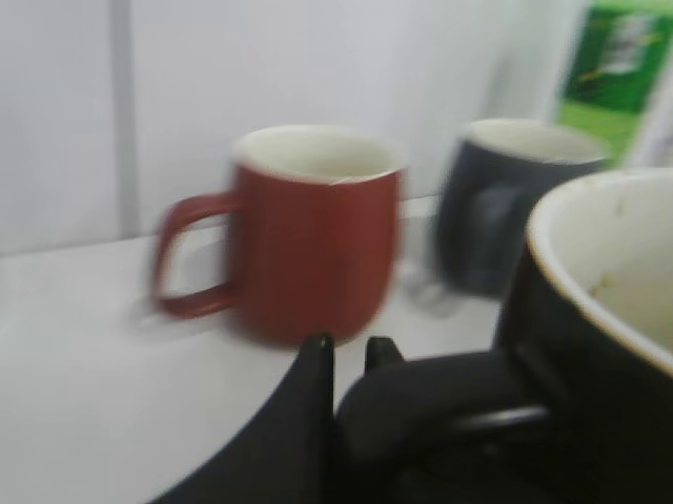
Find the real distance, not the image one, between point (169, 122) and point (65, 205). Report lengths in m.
Point (169, 122) and point (65, 205) sit about 0.075 metres from each other.
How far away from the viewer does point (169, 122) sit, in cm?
In camera coordinates, point (169, 122) has a depth of 30.5 centimetres.
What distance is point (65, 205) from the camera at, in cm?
Point (65, 205) appears at a camera distance of 29.6 centimetres.
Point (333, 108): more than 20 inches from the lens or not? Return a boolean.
False
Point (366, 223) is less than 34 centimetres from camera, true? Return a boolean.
True
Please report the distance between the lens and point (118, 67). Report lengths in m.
Seen from the camera, point (118, 67) lies at a depth of 0.279 metres.
